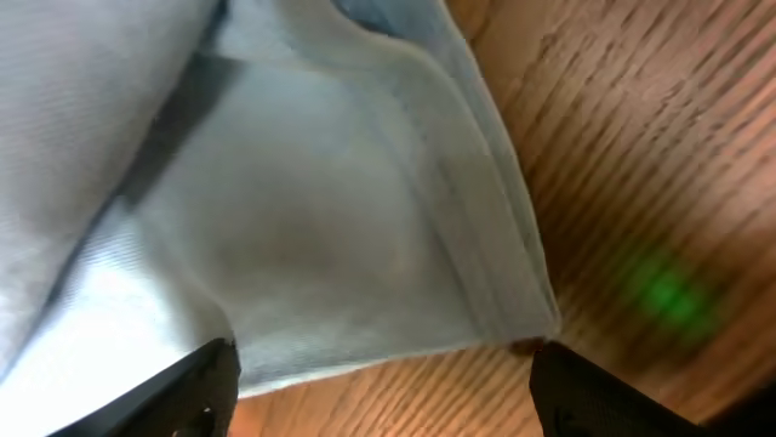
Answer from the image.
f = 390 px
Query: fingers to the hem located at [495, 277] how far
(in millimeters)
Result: around 34 millimeters
